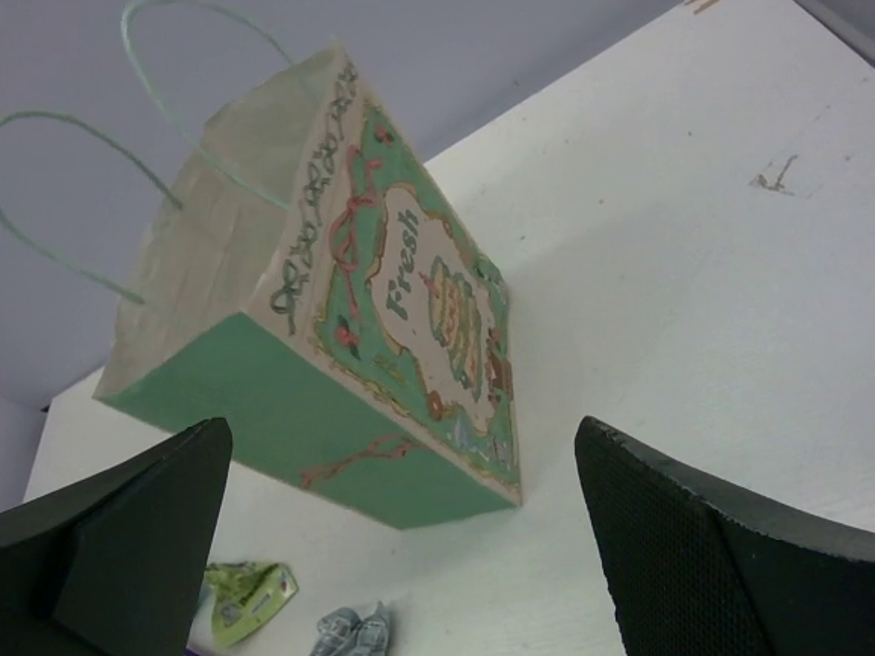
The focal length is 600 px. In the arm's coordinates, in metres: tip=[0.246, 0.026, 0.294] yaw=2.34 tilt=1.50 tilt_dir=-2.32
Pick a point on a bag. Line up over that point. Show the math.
Bag: at (313, 302)
Spot straight below the gripper: (678, 611)
Error right in the image ≈ -0.081 m
Error up in the image ≈ 0.106 m
Image right, in the arm's axes = (cos(yaw), sin(yaw)) = (cos(2.34), sin(2.34)) = (-0.696, 0.718)
Image up, in the arm's axes = (-sin(yaw), cos(yaw)) = (-0.718, -0.696)
Move = error right * image right + error up * image up = -0.081 * (-0.696, 0.718) + 0.106 * (-0.718, -0.696) = (-0.020, -0.132) m
Goal = tip + move = (0.246, 0.026) + (-0.020, -0.132) = (0.226, -0.106) m
Distance to move = sqrt((-0.020)^2 + (-0.132)^2) = 0.134 m
Lined up already (within 0.02 m)? 0.134 >= 0.02, so no
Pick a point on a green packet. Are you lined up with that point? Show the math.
Green packet: at (252, 590)
Spot straight below the gripper: (678, 611)
Error right in the image ≈ -0.350 m
Error up in the image ≈ 0.054 m
Image right, in the arm's axes = (cos(yaw), sin(yaw)) = (cos(2.34), sin(2.34)) = (-0.696, 0.718)
Image up, in the arm's axes = (-sin(yaw), cos(yaw)) = (-0.718, -0.696)
Move = error right * image right + error up * image up = -0.350 * (-0.696, 0.718) + 0.054 * (-0.718, -0.696) = (0.205, -0.289) m
Goal = tip + move = (0.246, 0.026) + (0.205, -0.289) = (0.451, -0.263) m
Distance to move = sqrt(0.205^2 + (-0.289)^2) = 0.354 m
Lined up (within 0.02 m)? 0.354 >= 0.02, so no
